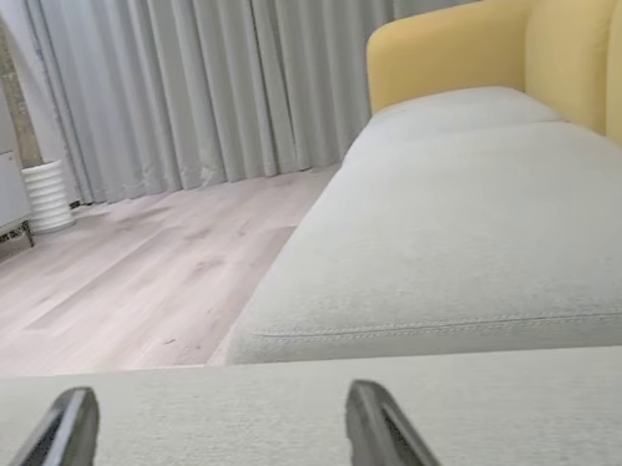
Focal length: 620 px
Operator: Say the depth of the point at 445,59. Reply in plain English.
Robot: It's roughly 2.74 metres from the lens.
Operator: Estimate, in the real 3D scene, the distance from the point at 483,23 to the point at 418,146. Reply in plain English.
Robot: ~1.45 metres
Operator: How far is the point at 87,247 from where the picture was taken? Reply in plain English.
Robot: The camera is 2.80 metres from the point at 87,247.
